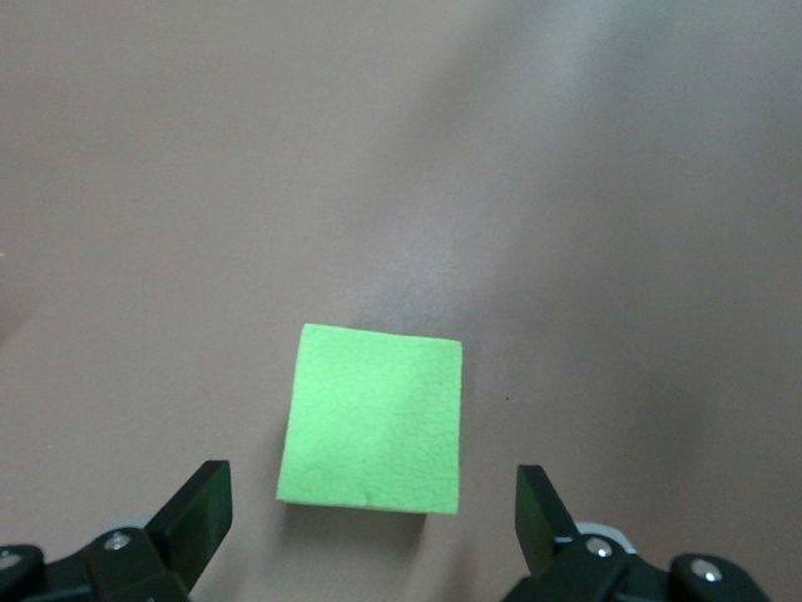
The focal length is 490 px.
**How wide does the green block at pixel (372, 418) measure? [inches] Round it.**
2 in

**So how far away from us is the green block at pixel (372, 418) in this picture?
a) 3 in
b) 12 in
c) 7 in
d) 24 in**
c

